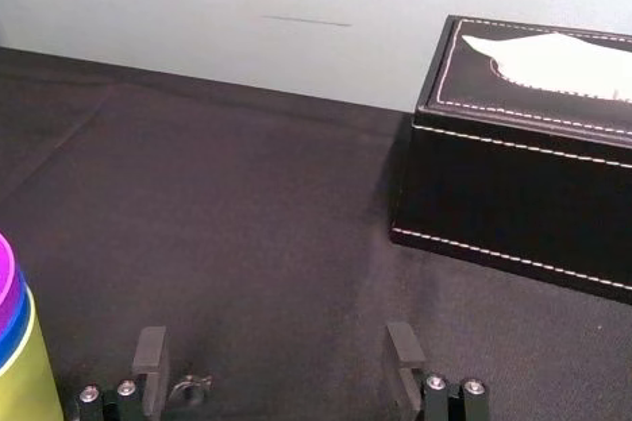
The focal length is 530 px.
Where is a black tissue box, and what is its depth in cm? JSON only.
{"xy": [547, 163], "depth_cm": 25.2}
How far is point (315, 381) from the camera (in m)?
0.255
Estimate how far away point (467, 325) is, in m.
0.275
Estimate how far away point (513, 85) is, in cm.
27.4
